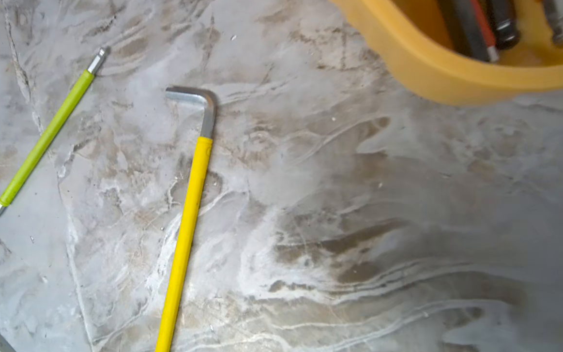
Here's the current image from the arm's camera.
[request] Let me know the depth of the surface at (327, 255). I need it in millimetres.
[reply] 183 mm
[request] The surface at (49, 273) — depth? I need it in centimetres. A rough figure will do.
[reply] 21 cm
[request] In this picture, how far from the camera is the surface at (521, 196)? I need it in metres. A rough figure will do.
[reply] 0.17 m
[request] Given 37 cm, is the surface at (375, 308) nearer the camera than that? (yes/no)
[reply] yes
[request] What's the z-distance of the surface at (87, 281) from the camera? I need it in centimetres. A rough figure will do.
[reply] 20 cm
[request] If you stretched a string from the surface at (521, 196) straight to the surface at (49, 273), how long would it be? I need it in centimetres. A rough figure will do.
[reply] 29 cm
